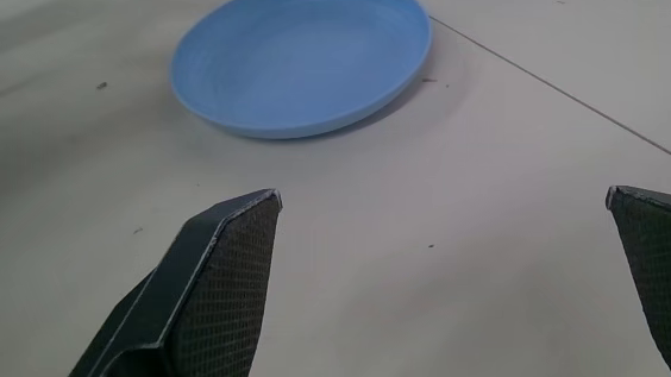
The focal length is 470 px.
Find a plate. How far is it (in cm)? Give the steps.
Pixel: (300, 57)
Endpoints: (173, 83), (431, 32)
Size in the image = √((431 − 173)² + (83 − 32)²) = 263 px
Physical size ≈ 19.5 cm
Depth = focal length × physical size / size in the image = 470 × 19.5 / 263 = 34.8 cm
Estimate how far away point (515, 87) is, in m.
0.336
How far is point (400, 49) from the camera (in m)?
0.359
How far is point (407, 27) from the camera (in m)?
0.373
